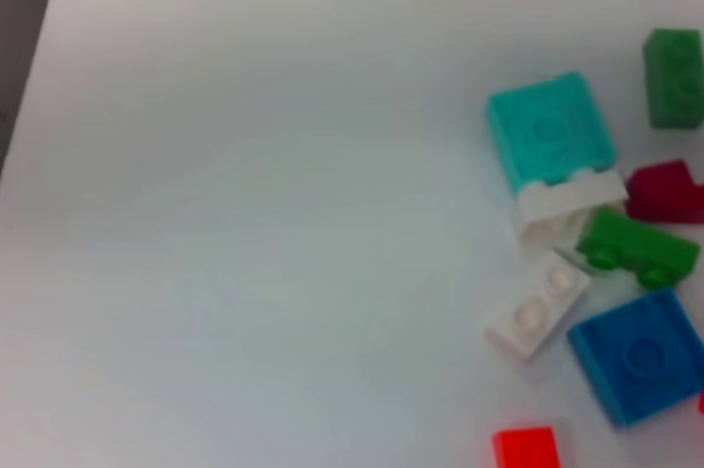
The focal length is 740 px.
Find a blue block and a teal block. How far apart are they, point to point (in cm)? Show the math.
Blue block: at (639, 356), depth ≈ 21.8 cm
Teal block: at (549, 128), depth ≈ 23.9 cm
Difference across the image ≈ 7.4 cm
Depth difference = 23.9 − 21.8 = 2.1 cm
Total distance = √(difference across the image² + depth difference²) = √(7.4² + 2.1²) = 7.7 cm
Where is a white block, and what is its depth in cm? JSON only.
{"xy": [537, 312], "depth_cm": 22.2}
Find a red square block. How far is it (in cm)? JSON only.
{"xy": [528, 456], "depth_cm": 21.2}
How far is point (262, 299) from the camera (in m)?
0.236
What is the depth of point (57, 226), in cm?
24.5
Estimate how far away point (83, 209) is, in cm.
24.7
